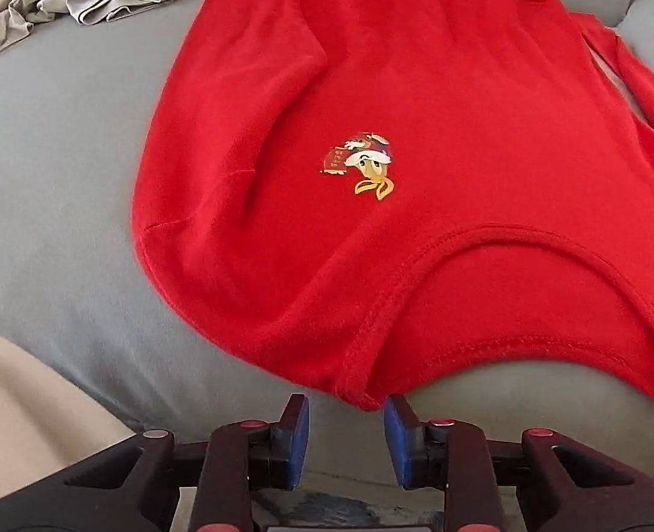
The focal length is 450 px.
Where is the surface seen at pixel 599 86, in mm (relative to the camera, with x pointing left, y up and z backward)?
(-272, 188, -365)

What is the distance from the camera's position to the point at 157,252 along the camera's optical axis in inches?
7.72

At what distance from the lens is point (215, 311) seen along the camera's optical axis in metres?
0.190

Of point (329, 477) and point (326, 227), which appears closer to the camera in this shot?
point (329, 477)

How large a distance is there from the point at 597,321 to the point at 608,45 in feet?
1.454

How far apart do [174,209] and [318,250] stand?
2.97 inches

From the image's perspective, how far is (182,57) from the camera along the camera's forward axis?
1.117ft

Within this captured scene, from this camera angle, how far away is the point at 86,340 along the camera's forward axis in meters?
0.196

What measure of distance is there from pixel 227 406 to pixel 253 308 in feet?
0.149

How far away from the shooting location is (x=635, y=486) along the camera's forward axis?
2.31 inches

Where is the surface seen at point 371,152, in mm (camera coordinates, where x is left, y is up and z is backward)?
(-26, 68, -259)

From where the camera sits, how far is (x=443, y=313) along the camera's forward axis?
0.638 feet

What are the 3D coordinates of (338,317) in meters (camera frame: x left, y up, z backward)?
(-0.005, -0.022, -0.190)

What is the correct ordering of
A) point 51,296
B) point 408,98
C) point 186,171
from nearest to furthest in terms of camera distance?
point 51,296 < point 186,171 < point 408,98

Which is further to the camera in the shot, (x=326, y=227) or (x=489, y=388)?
(x=326, y=227)

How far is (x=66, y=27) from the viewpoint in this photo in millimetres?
406

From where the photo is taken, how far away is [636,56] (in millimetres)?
437

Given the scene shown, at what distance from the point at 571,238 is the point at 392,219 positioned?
4.15 inches

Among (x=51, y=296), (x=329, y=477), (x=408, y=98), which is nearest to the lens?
(x=329, y=477)

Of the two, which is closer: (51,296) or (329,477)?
(329,477)

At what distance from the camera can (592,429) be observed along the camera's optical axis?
0.173 metres

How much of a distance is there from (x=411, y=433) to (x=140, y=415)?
0.497 feet

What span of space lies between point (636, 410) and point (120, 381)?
0.841ft
